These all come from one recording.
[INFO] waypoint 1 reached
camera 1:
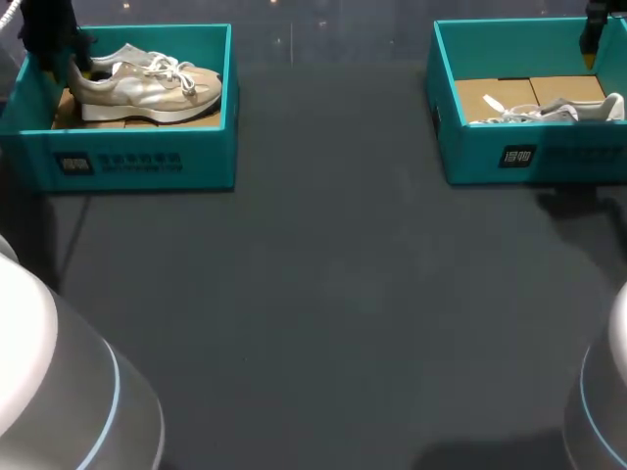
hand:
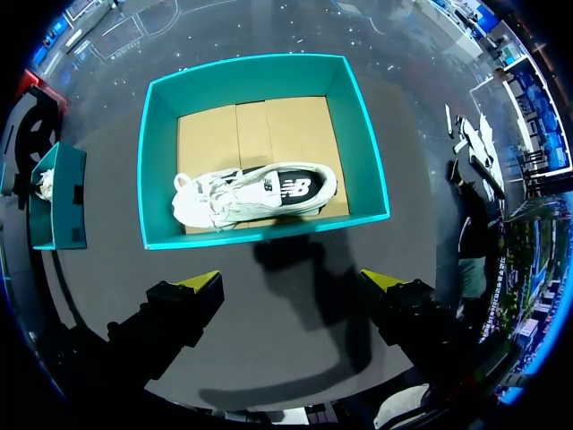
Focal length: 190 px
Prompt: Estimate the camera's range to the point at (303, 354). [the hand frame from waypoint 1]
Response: 36.2 centimeters

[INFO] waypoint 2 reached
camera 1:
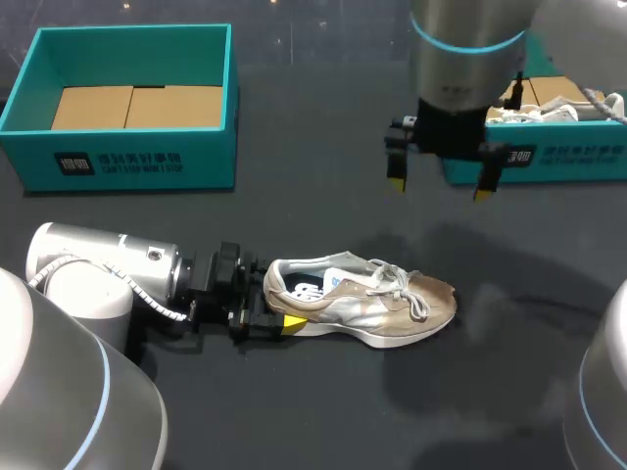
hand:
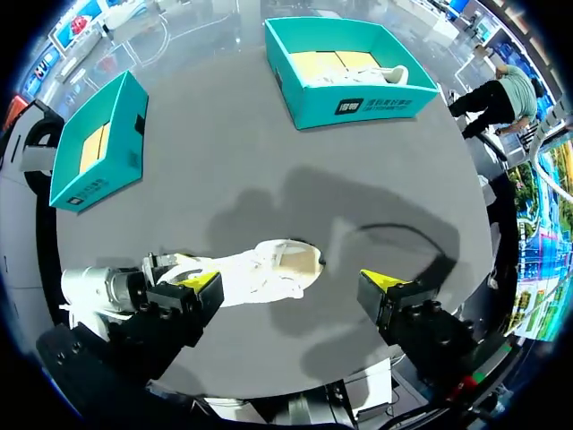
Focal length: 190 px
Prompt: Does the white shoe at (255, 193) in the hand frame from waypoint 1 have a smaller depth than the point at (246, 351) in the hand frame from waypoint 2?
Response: Yes

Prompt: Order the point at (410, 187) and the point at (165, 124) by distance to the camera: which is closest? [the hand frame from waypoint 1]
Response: The point at (165, 124)

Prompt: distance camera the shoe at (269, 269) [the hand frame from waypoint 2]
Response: 27.9 centimeters

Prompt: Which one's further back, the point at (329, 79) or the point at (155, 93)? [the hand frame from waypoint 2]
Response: The point at (155, 93)

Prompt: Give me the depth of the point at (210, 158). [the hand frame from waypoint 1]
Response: 36.3 centimeters

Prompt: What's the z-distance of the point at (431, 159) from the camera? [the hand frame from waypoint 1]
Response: 122.0 centimeters

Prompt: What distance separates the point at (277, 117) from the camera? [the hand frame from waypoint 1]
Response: 38.2 centimeters

